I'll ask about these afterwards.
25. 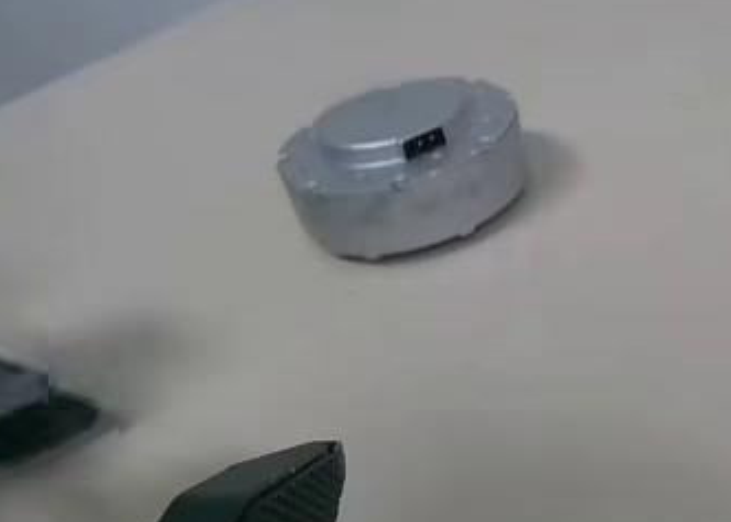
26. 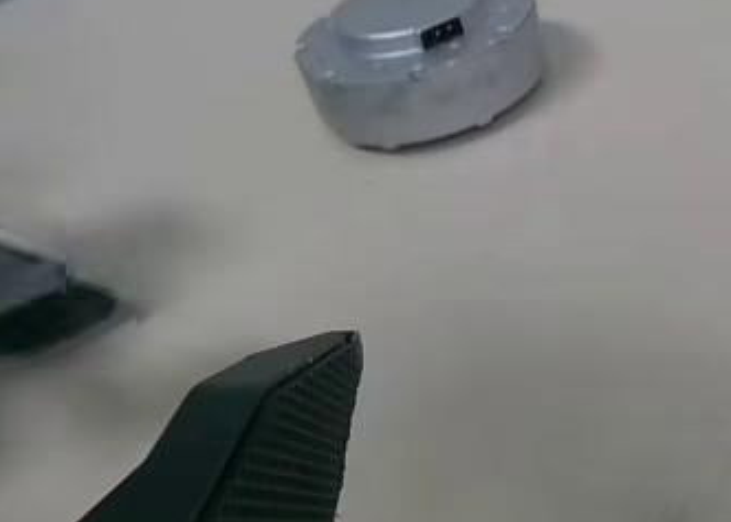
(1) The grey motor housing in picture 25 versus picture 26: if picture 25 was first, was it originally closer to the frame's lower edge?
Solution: yes
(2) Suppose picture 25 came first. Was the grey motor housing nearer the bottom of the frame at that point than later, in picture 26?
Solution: yes
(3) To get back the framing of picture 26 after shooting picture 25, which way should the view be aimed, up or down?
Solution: down
